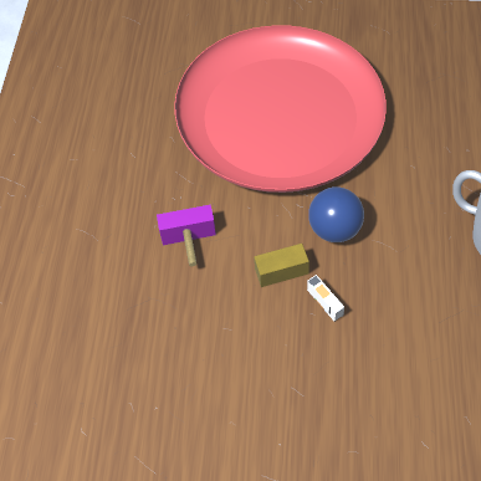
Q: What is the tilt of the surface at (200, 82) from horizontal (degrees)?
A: 27°
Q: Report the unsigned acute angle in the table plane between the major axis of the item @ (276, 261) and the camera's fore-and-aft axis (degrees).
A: 79°
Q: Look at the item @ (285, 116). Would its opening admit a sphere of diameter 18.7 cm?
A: Yep
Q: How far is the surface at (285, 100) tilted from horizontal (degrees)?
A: 0°
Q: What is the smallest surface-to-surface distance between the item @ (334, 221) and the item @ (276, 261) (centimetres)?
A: 2.3 cm
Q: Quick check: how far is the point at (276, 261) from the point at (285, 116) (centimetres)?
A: 24.0 cm
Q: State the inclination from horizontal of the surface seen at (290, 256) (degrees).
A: 0°
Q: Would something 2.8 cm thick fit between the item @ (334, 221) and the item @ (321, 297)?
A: Yep
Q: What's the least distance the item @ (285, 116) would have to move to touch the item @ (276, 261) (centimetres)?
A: 7.7 cm
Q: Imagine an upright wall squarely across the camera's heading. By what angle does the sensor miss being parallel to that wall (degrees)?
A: 60°
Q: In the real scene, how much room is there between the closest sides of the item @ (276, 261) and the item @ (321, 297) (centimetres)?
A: 1.6 cm
